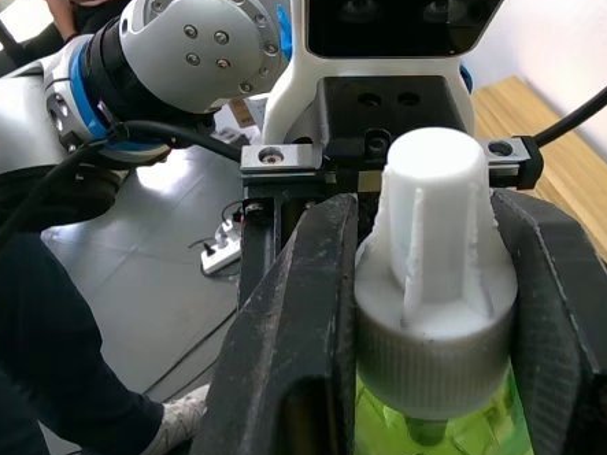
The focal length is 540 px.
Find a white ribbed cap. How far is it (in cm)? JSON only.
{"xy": [432, 236], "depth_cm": 7.3}
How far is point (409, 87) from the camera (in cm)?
14.5
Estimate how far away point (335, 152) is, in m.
0.129
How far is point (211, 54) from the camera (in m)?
0.212
